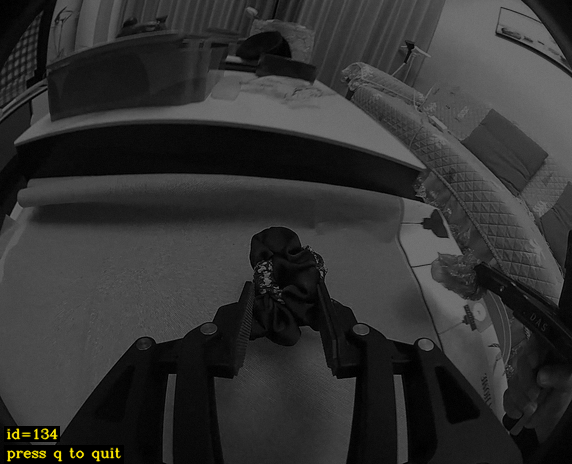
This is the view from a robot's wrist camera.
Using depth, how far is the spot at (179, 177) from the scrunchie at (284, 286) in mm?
146 mm

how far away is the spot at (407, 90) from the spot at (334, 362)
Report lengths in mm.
1944 mm

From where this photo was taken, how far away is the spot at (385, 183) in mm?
257 mm

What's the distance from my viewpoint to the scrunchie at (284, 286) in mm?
114 mm

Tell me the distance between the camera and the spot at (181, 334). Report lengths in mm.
142 mm

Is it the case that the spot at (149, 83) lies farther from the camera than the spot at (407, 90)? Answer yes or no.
no

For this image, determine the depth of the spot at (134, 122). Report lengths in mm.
153 mm

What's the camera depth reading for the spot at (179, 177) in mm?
185 mm

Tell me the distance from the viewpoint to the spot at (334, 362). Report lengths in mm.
64 mm

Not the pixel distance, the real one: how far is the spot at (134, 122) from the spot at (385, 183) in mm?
293 mm

